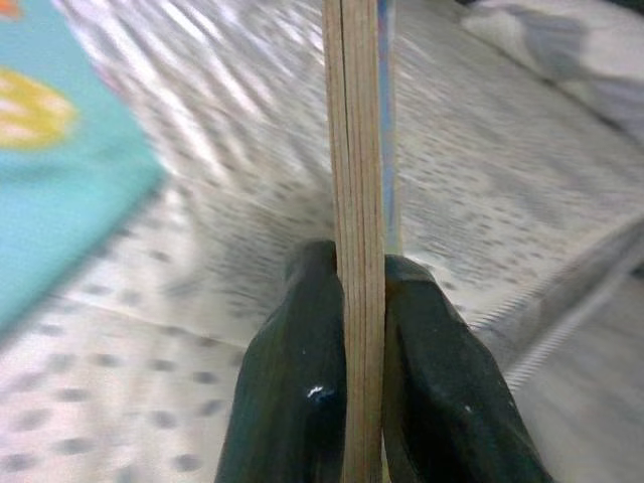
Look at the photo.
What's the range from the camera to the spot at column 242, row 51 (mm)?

410

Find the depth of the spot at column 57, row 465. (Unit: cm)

13.0

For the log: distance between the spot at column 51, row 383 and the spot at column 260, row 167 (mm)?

178

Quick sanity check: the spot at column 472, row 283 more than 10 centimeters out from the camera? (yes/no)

Yes

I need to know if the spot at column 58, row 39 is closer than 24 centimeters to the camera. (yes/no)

No

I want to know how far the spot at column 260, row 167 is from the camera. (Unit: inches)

11.1

